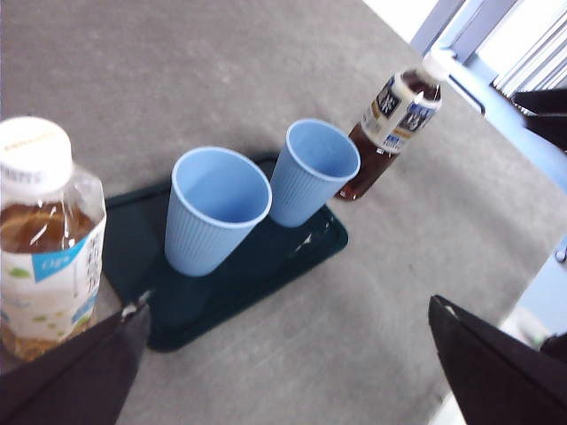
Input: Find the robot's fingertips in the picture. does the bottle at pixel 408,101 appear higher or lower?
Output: higher
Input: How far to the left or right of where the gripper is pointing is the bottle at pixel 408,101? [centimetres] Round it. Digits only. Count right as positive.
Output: 12
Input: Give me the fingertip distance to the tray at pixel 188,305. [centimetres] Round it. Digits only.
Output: 27
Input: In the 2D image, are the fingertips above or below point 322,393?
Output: above
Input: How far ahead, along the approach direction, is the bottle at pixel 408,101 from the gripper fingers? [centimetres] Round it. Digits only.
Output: 33
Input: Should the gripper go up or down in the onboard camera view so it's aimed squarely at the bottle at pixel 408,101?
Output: up
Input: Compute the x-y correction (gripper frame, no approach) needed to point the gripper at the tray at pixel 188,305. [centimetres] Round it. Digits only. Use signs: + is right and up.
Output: (-10, -14)
